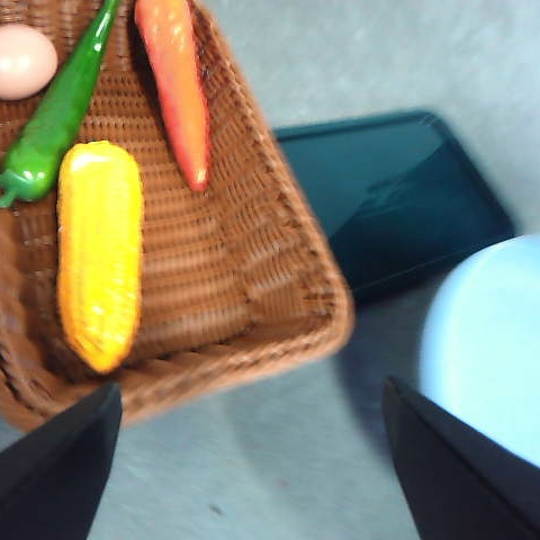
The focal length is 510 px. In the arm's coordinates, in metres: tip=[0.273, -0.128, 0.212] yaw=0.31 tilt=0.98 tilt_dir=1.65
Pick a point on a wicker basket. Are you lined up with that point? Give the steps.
Wicker basket: at (285, 253)
Going straight down, the gripper lands at: (142, 514)
Gap right in the image ≈ 0.066 m
Gap up in the image ≈ 0.148 m
Image right, in the arm's axes = (cos(yaw), sin(yaw)) = (cos(0.31), sin(0.31)) = (0.952, 0.305)
Image up, in the arm's axes = (-sin(yaw), cos(yaw)) = (-0.305, 0.952)
Move = gap right × image right + gap up × image up = 0.066 × (0.952, 0.305) + 0.148 × (-0.305, 0.952) = (0.018, 0.161) m
New position = tip + move = (0.273, -0.128) + (0.018, 0.161) = (0.291, 0.033) m
Distance to move = √(0.018² + 0.161²) = 0.162 m
Lined up (within 0.02 m)? 0.162 ≥ 0.02, so no
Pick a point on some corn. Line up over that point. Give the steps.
Corn: at (100, 254)
Going straight down, the gripper lands at: (142, 514)
Gap right in the image ≈ -0.046 m
Gap up in the image ≈ 0.116 m
Image right, in the arm's axes = (cos(yaw), sin(yaw)) = (cos(0.31), sin(0.31)) = (0.952, 0.305)
Image up, in the arm's axes = (-sin(yaw), cos(yaw)) = (-0.305, 0.952)
Move = gap right × image right + gap up × image up = -0.046 × (0.952, 0.305) + 0.116 × (-0.305, 0.952) = (-0.079, 0.096) m
New position = tip + move = (0.273, -0.128) + (-0.079, 0.096) = (0.194, -0.032) m
Distance to move = √((-0.079)² + 0.096²) = 0.124 m
Already lined up (within 0.02 m)? 0.124 ≥ 0.02, so no
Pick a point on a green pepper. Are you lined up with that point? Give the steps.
Green pepper: at (57, 110)
Going straight down, the gripper lands at: (142, 514)
Gap right in the image ≈ -0.087 m
Gap up in the image ≈ 0.223 m
Image right, in the arm's axes = (cos(yaw), sin(yaw)) = (cos(0.31), sin(0.31)) = (0.952, 0.305)
Image up, in the arm's axes = (-sin(yaw), cos(yaw)) = (-0.305, 0.952)
Move = gap right × image right + gap up × image up = -0.087 × (0.952, 0.305) + 0.223 × (-0.305, 0.952) = (-0.151, 0.186) m
New position = tip + move = (0.273, -0.128) + (-0.151, 0.186) = (0.122, 0.058) m
Distance to move = √((-0.151)² + 0.186²) = 0.240 m
Lined up (within 0.02 m)? 0.240 ≥ 0.02, so no
